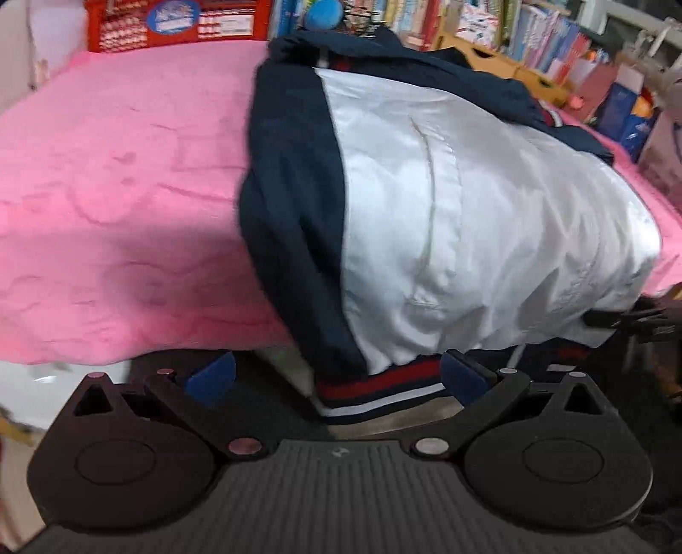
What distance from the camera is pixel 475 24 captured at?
506 mm

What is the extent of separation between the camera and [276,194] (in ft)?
0.367

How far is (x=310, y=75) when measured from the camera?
18.9 cm

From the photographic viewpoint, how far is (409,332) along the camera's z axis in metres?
0.148

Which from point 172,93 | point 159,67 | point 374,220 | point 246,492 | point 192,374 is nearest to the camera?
point 246,492

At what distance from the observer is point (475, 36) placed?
53.0cm

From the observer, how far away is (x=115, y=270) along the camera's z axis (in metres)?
0.111

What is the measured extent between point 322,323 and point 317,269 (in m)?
0.023

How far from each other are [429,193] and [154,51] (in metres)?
0.498

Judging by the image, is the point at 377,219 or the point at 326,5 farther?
the point at 326,5

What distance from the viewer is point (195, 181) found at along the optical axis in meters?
0.113

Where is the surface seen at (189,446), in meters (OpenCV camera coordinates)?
(-0.032, 0.036, 0.055)

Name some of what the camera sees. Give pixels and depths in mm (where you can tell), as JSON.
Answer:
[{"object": "pink blanket", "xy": [106, 191], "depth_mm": 102}, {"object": "red crate", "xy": [179, 21]}]

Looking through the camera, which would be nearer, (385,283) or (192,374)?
(192,374)

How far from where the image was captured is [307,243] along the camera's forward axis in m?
0.120

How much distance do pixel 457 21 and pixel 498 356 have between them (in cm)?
69.9

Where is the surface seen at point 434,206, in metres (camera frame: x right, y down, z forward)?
(0.039, -0.029, 0.127)

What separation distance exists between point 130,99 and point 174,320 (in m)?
0.174
